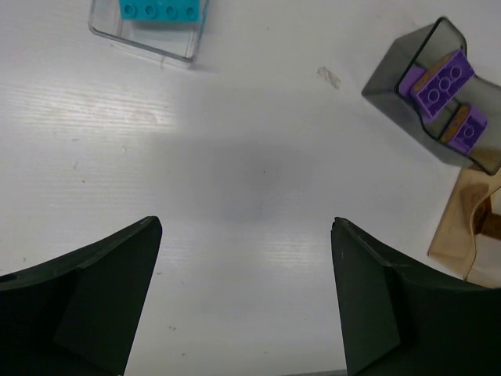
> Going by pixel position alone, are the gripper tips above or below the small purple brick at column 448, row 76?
below
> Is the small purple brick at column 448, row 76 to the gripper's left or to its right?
right
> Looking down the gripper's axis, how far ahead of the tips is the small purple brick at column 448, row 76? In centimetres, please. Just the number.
19.8
